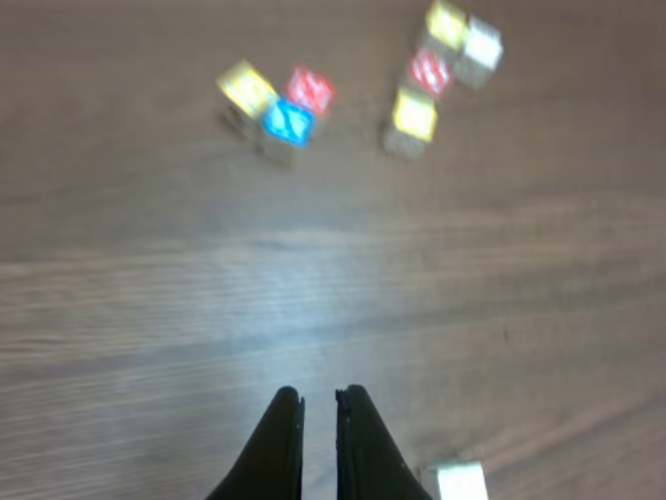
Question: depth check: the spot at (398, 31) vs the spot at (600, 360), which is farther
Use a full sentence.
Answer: Between the spot at (398, 31) and the spot at (600, 360), the greater distance from the camera belongs to the spot at (398, 31).

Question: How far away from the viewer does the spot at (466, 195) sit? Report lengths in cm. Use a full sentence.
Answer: From where the picture was taken, the spot at (466, 195) is about 37.3 cm away.

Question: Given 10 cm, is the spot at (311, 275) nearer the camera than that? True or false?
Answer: false

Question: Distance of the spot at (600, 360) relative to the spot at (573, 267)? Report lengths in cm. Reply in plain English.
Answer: Straight-line distance, the spot at (573, 267) to the spot at (600, 360): 7.5 cm.

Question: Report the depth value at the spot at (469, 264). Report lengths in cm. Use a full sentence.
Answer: The camera depth at the spot at (469, 264) is 35.4 cm.

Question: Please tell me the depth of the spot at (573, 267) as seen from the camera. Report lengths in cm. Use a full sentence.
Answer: The z-distance from the camera to the spot at (573, 267) is 37.6 cm.

